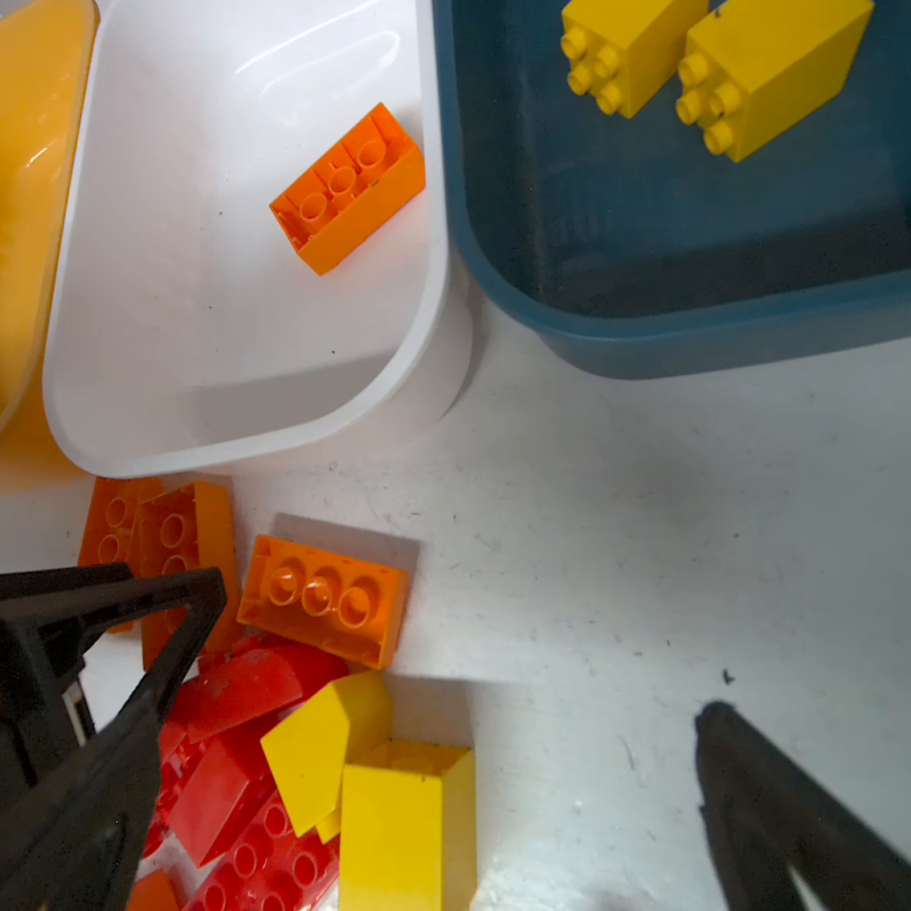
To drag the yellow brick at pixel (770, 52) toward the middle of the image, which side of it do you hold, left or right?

left

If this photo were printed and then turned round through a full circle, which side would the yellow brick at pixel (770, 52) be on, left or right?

right

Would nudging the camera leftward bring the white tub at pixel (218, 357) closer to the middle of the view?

yes

